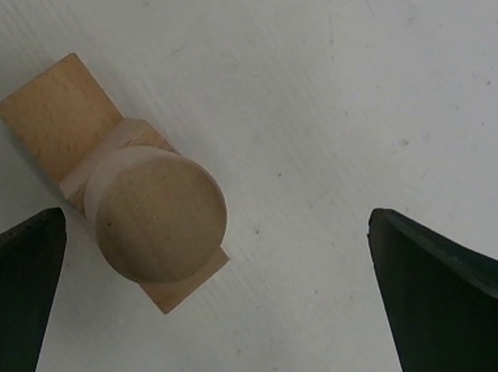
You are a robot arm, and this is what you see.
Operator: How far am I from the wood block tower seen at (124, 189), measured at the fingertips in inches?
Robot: Approx. 1.9 inches
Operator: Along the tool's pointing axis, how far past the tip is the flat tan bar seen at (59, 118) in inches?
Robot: Approx. 1.2 inches
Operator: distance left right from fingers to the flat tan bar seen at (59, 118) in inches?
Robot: Left 2.1 inches
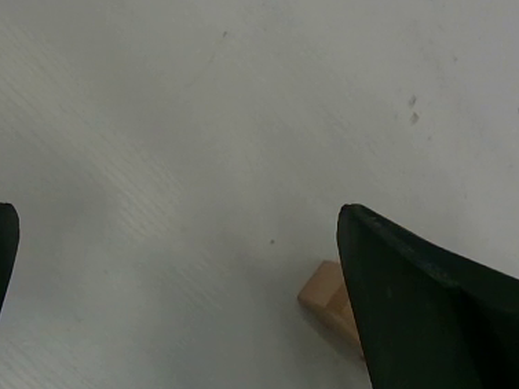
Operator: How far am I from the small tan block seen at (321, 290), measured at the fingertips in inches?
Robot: Approx. 7.1 inches
